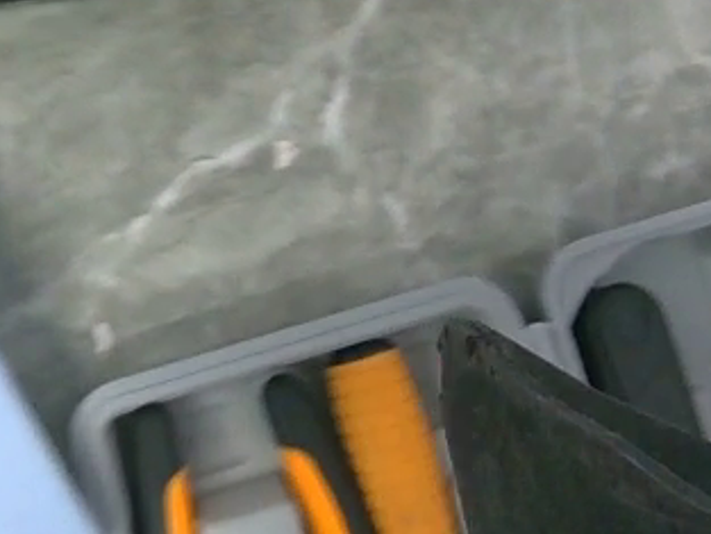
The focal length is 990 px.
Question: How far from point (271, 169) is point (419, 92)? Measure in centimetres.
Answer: Approximately 4.9 cm.

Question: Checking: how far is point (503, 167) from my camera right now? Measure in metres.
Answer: 0.298 m from the camera.

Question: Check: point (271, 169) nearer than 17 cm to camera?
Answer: no

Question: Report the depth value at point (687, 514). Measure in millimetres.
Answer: Estimated at 83 mm.

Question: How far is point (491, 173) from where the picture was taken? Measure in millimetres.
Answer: It's 297 mm away.

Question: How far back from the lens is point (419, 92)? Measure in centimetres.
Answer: Its depth is about 29.4 cm.

